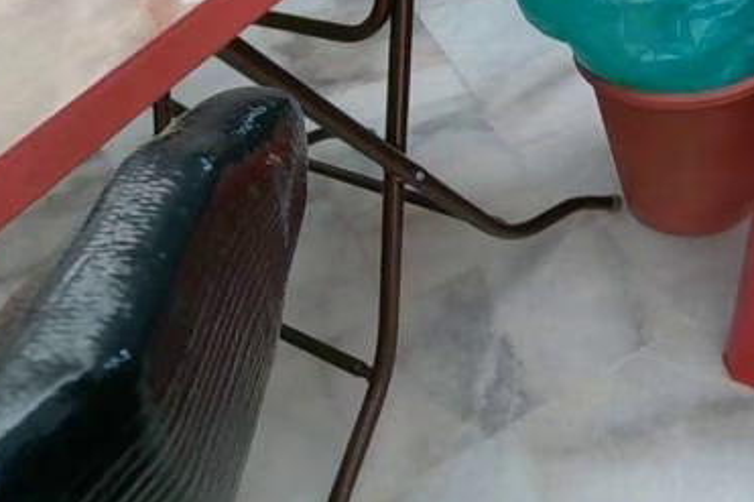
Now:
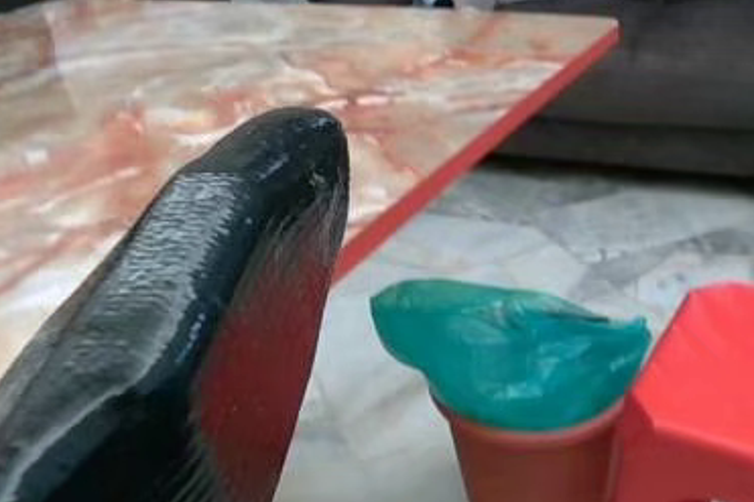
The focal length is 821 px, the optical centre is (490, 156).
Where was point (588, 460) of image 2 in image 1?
[744, 122]
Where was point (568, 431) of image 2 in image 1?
[723, 90]
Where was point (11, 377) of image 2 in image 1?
on the gripper
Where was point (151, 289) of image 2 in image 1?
on the gripper
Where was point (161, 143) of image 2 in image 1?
out of view
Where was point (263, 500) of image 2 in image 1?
on the gripper
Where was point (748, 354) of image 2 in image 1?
out of view
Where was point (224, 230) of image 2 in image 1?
on the gripper
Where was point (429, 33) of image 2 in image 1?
out of view
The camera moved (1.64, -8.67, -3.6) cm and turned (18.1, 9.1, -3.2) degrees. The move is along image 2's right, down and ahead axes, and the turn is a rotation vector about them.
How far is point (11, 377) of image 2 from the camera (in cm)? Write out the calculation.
In image 1: it moves with the camera, so can't triangulate
Depth by eye ≈ 5.8 cm
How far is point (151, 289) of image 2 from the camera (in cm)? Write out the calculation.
In image 1: it moves with the camera, so can't triangulate
Depth by eye ≈ 6.1 cm
